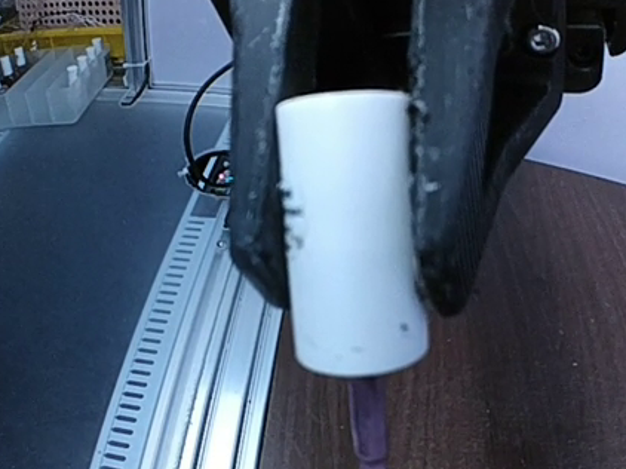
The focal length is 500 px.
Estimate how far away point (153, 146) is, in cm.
59.0
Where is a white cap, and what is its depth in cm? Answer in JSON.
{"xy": [361, 319], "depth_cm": 5.3}
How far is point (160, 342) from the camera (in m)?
0.413
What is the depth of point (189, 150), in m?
0.580
